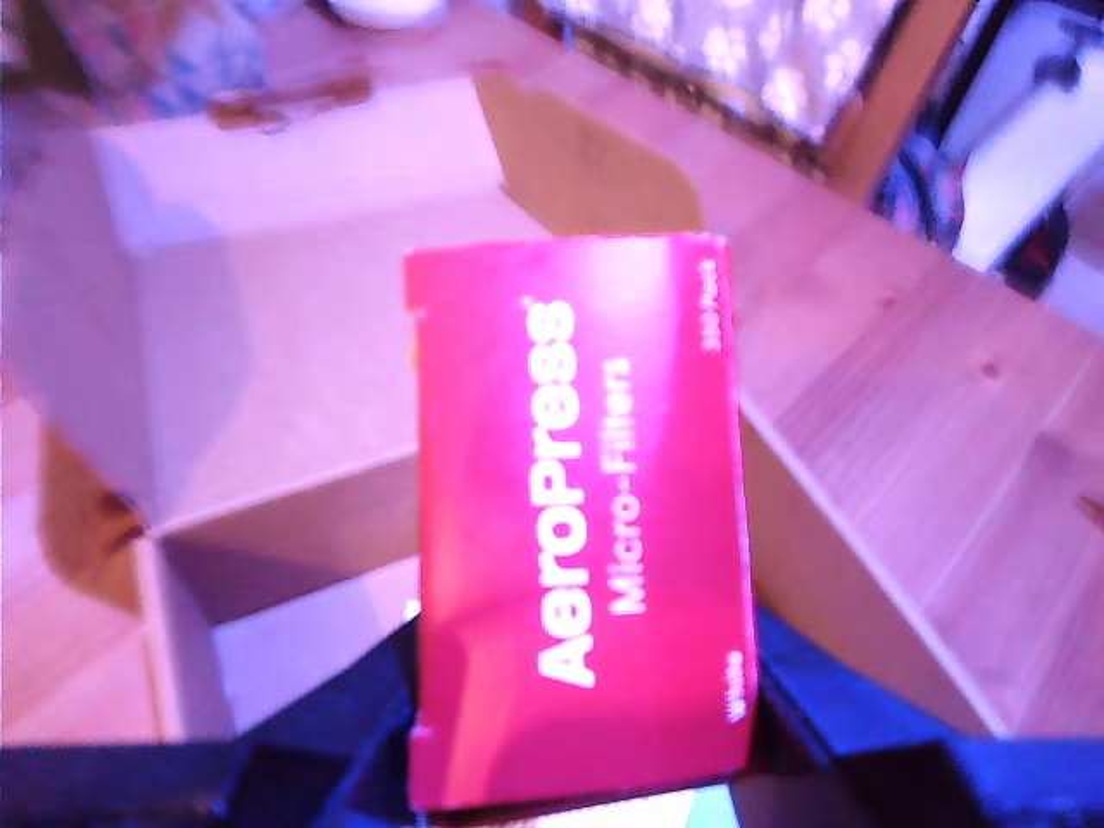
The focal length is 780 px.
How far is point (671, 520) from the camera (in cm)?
8.2
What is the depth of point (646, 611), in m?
0.08
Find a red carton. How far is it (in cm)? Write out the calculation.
Location: (589, 664)
Opposite edges: (421, 527), (743, 516)
Apparent size = sqrt((743 - 421)^2 + (527 - 516)^2) = 322 px
Actual size ≈ 3.4 cm
Distance = focal length * actual size / apparent size = 780 * 3.4 / 322 = 8.2 cm
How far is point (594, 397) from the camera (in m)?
0.08
